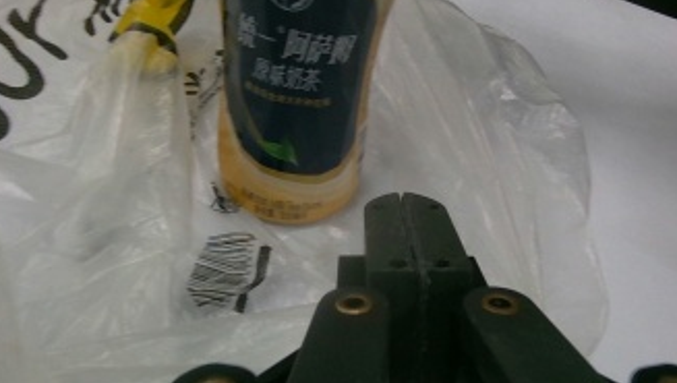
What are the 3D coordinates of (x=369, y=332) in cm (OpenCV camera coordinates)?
(0.5, 2.1, 6.5)

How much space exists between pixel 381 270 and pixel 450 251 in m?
0.015

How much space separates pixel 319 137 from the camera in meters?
0.158

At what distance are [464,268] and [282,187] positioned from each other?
0.105 metres

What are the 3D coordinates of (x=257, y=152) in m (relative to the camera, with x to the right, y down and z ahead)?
(-0.029, -0.014, 0.163)

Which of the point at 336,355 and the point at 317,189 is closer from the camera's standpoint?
the point at 336,355

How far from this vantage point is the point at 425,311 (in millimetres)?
77

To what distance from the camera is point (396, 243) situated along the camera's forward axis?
90 mm

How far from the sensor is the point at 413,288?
7.8 centimetres

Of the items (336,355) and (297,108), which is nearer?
(336,355)

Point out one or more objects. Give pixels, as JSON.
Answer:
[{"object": "barcode sticker", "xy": [224, 270]}]

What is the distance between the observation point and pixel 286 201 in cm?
17.9

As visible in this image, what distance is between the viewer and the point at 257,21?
0.423 feet

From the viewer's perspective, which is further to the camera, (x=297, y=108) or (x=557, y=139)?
(x=557, y=139)

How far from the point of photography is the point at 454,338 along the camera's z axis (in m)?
0.077

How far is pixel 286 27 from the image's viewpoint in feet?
0.417

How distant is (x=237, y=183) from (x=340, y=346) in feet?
0.417
